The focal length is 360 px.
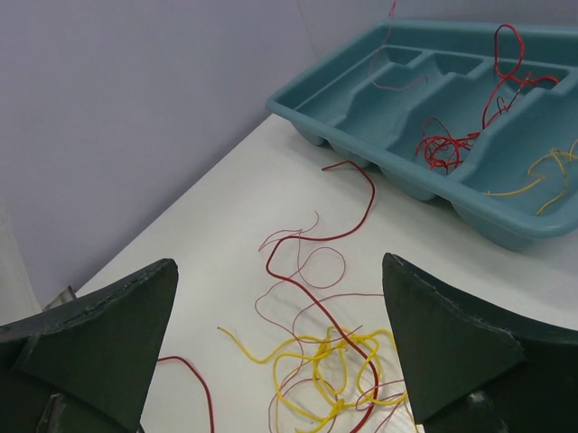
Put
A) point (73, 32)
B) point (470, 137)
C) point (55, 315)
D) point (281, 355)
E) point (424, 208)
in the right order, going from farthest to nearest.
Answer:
point (73, 32) → point (470, 137) → point (424, 208) → point (281, 355) → point (55, 315)

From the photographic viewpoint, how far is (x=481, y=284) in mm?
361

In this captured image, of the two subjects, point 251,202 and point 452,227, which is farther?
point 251,202

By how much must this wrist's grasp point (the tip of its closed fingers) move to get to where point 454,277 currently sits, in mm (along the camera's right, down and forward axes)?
(180, 43, 229)

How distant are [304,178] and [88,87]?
0.388m

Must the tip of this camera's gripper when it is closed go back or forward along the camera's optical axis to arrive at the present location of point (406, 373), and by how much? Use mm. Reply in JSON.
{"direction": "back", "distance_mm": 30}

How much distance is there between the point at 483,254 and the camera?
38.2 centimetres

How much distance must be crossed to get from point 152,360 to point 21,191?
23.75 inches

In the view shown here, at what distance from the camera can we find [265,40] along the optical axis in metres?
0.770

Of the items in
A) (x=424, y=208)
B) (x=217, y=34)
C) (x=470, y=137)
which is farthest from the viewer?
(x=217, y=34)

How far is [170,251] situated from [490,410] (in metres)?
0.595

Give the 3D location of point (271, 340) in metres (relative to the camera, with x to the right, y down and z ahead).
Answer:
(-0.023, 0.141, 0.414)

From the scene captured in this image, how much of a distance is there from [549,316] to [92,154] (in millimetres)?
686

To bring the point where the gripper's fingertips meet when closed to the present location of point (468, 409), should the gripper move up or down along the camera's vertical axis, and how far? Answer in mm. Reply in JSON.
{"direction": "down", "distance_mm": 23}

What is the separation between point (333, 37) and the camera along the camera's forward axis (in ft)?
2.609

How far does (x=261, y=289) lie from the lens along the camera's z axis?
0.473 metres

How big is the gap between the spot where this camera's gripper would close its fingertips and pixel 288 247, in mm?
356

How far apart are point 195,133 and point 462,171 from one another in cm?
52.7

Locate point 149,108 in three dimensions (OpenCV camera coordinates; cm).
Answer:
(-26.2, -20.5, 65.9)

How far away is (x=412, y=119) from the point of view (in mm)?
485

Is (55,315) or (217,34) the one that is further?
(217,34)

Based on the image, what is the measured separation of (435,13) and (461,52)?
0.103 meters

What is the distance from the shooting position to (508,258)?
369mm

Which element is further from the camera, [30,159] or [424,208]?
[30,159]

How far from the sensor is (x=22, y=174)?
0.565 metres

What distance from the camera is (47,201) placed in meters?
0.600

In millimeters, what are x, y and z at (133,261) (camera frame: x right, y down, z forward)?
(-281, 75, 634)
